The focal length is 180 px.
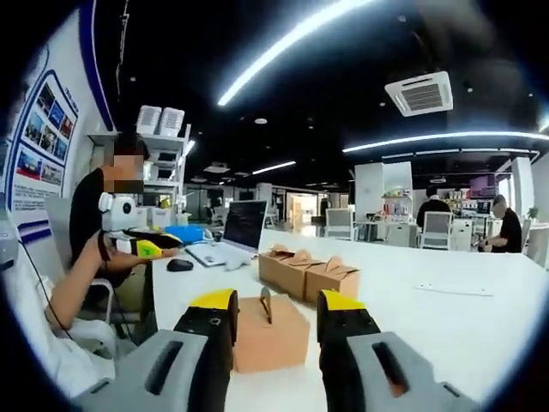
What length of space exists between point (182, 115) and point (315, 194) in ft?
14.776

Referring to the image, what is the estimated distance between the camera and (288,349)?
0.178m

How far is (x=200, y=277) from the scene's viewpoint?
51.0 cm

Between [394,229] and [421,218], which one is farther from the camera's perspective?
[394,229]

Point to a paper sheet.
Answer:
(450,288)

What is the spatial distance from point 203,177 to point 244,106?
3.764 m

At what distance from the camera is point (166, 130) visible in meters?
1.854

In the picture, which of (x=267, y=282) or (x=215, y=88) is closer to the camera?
(x=267, y=282)

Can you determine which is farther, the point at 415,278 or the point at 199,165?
the point at 199,165

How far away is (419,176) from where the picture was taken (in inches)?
173.88

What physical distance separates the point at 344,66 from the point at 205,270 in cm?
259.8

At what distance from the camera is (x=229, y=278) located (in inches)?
21.05

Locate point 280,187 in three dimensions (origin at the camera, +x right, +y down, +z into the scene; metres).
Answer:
(0.118, -0.618, 5.838)

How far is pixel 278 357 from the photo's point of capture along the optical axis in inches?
6.61

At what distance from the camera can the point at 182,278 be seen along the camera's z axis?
0.480 m

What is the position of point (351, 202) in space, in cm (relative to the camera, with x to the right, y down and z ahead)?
(235.8, -14.2, 541.9)

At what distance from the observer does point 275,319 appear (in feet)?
0.653

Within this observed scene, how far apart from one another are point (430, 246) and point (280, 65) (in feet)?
10.470
